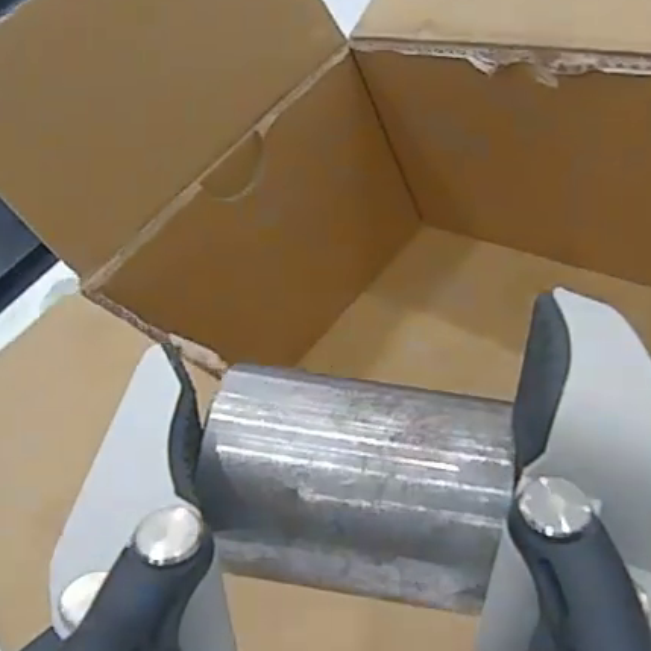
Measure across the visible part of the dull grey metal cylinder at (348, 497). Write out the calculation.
Real size ≈ 3.3 cm
Edge pixels: (333, 590), (369, 381)
Size in the image = √((369 − 333)² + (590 − 381)²) = 212 px
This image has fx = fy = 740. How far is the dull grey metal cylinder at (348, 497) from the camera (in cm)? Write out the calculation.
Depth = focal length × real size / size in the image = 740 × 3.3 / 212 = 11.5 cm
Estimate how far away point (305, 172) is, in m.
0.47
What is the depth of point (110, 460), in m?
0.10
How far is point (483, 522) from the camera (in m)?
0.11
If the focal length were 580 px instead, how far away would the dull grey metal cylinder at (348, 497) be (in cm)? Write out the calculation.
Depth = focal length × real size / size in the image = 580 × 3.3 / 212 = 9.0 cm
